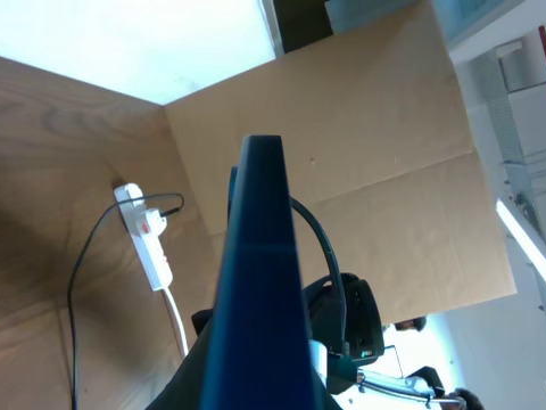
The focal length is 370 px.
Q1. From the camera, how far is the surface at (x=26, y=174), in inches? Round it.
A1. That's 18 inches.

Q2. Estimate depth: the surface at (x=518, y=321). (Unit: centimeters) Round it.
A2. 371 centimeters.

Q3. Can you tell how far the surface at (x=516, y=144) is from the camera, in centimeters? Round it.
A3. The camera is 321 centimeters from the surface at (x=516, y=144).

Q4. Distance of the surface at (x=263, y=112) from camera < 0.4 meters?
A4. Nope

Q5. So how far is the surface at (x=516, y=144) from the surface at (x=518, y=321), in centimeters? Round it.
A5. Roughly 176 centimeters in a straight line.

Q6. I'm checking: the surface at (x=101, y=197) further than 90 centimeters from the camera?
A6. Nope

